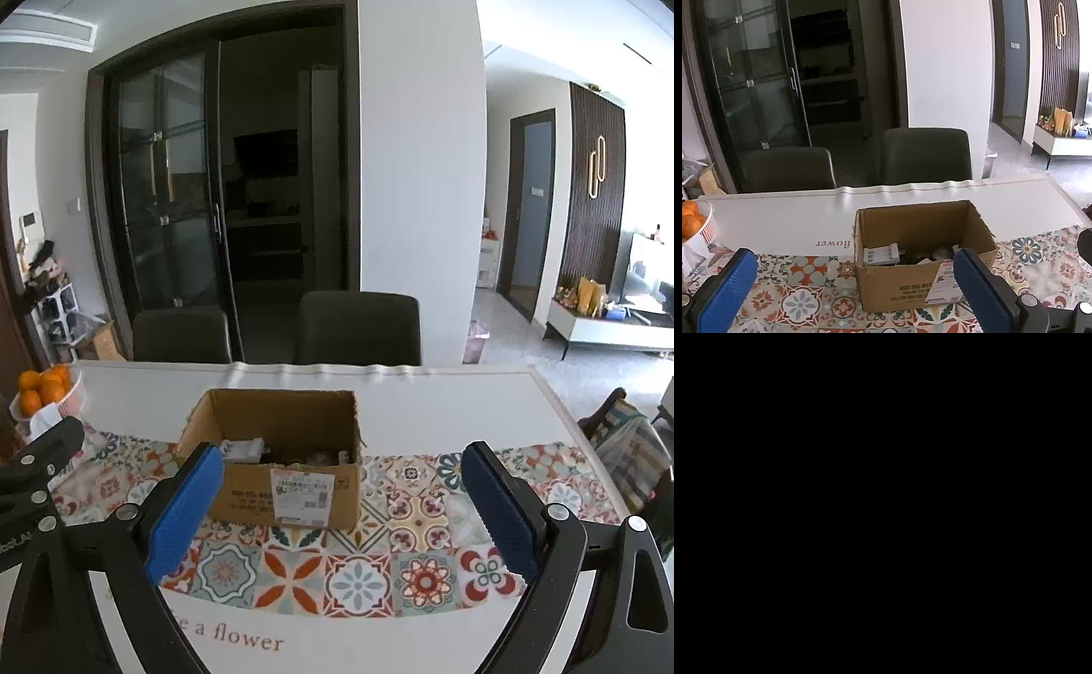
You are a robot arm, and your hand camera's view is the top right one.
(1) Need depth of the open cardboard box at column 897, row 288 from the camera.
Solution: 358 mm.
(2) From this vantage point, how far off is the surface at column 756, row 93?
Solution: 1505 mm.
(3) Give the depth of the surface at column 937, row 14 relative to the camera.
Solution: 1239 mm.
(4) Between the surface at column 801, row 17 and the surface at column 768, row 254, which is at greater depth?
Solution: The surface at column 801, row 17.
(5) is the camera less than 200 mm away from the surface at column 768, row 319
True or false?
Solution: False.
